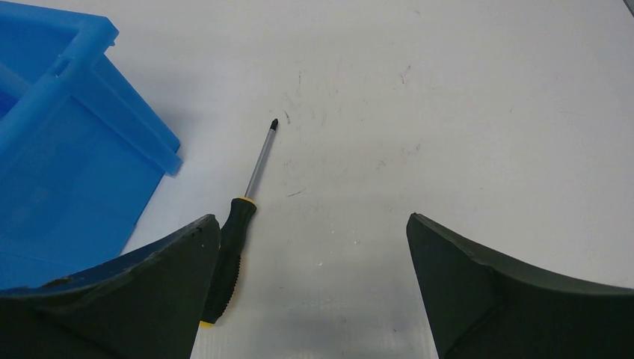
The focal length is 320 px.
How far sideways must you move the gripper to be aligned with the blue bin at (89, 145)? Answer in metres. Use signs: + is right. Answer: -0.129
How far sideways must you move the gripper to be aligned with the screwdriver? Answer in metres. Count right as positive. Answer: -0.050
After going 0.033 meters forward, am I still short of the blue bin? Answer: Yes.
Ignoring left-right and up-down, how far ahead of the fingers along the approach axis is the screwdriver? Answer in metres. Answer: 0.048
